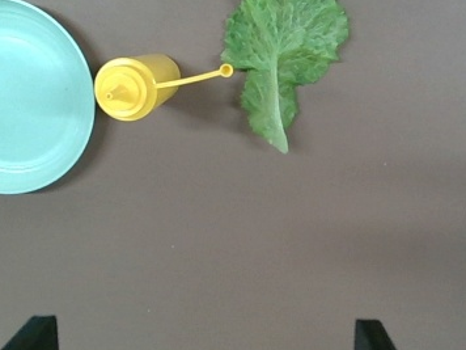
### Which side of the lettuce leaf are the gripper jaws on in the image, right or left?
left

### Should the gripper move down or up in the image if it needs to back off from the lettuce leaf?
down

